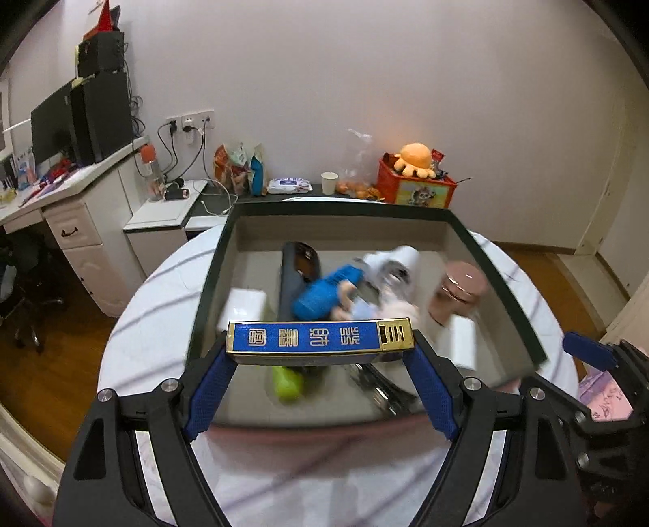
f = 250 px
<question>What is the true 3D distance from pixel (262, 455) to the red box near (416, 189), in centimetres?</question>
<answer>They're about 107.0 cm apart.</answer>
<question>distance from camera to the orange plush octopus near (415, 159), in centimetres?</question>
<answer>The camera is 94.0 cm from the orange plush octopus near (415, 159).</answer>
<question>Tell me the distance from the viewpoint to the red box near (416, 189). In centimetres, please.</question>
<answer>Estimated at 98.2 cm.</answer>
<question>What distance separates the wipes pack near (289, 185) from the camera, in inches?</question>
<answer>The camera is 42.6 in from the wipes pack near (289, 185).</answer>
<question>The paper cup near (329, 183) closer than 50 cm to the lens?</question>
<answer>no</answer>
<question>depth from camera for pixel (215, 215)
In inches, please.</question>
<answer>That's 36.6 in.</answer>
